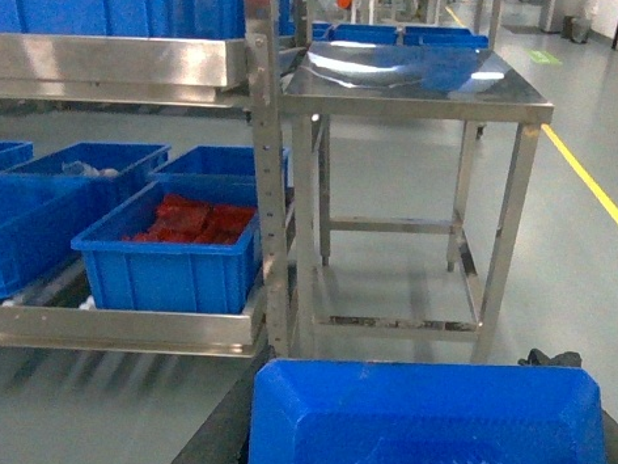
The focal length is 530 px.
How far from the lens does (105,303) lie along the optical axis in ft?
3.913

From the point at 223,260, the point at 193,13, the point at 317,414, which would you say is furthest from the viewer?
the point at 223,260

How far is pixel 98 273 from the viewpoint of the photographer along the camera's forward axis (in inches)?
45.80

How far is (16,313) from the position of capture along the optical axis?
1185 millimetres

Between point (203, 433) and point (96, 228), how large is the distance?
1.215 meters

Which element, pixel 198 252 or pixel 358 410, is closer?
pixel 358 410

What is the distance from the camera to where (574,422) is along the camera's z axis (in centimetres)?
6.1

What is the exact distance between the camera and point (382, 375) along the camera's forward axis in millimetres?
67

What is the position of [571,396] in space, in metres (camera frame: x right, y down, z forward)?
(0.033, 0.021, 0.063)

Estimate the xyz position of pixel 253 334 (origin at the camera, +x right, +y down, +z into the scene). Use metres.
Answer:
(-0.120, 0.225, 1.163)

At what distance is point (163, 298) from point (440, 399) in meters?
1.162

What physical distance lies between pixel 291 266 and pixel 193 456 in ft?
4.520

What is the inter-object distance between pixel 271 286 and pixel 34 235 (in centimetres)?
57.2

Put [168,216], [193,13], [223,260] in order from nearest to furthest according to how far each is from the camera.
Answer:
[193,13]
[223,260]
[168,216]

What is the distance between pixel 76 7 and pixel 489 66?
987 millimetres

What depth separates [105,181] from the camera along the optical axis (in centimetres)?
157.4

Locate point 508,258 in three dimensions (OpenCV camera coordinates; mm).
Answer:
(474, 64, 1227)

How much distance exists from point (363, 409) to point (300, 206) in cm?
115.2

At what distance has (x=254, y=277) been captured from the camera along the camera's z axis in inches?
50.23

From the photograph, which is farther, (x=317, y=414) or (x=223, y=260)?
(x=223, y=260)

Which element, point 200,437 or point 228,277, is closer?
point 200,437

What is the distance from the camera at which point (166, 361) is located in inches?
61.58

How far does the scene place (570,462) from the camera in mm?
61
